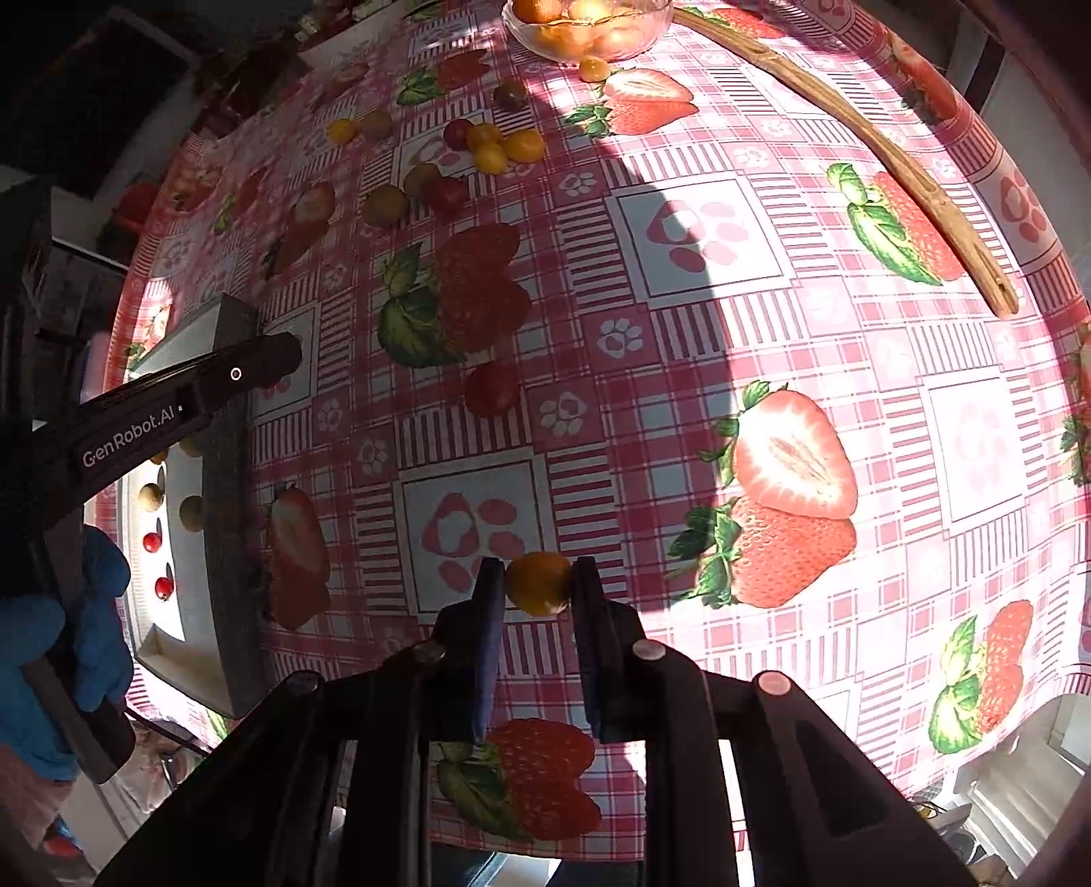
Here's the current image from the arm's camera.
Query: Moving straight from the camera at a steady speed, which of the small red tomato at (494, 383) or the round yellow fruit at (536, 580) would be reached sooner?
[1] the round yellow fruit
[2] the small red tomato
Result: [1] the round yellow fruit
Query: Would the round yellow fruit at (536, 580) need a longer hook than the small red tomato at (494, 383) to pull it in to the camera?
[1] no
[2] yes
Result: [1] no
